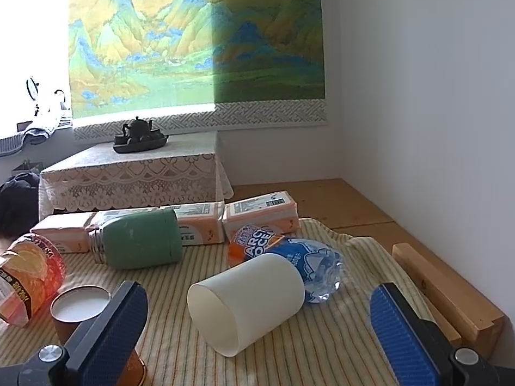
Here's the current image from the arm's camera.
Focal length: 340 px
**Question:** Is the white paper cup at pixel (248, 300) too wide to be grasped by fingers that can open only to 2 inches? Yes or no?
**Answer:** Yes.

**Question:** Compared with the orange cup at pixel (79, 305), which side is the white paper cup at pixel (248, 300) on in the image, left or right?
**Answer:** right

